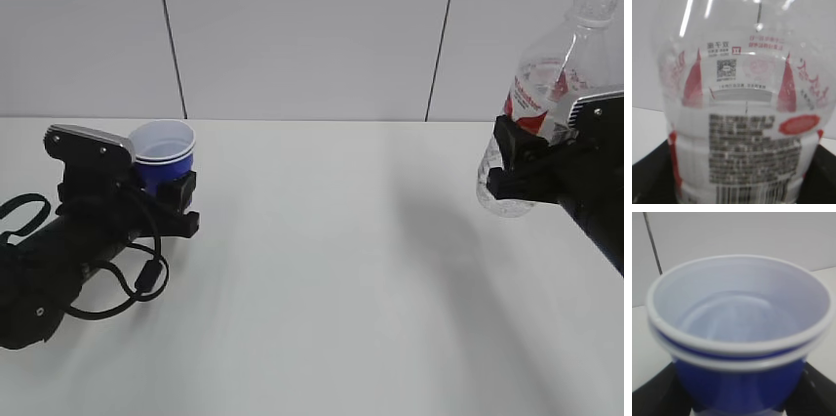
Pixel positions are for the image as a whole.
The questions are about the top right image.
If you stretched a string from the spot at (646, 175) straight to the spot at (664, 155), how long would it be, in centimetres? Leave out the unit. 1.4
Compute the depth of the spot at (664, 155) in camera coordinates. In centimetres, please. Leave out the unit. 8.6
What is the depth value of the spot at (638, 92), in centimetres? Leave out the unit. 47.6
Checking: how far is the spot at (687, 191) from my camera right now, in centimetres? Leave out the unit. 7.5
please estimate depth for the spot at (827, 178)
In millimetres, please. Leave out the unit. 70
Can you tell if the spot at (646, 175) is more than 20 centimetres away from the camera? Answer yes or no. No
